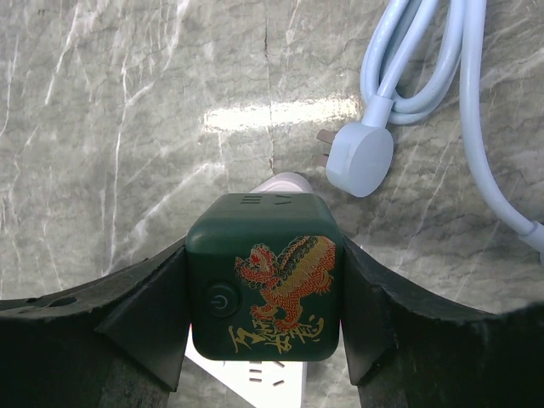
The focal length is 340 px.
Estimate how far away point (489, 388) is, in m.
0.04
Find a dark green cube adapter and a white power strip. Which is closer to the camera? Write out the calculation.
Dark green cube adapter: pixel (265, 252), depth ≈ 11.4 cm
White power strip: pixel (269, 384), depth ≈ 18.8 cm
Compare the depths: 11.4 < 18.8
Closer: dark green cube adapter
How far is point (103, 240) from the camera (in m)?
0.28
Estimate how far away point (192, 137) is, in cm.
22.6
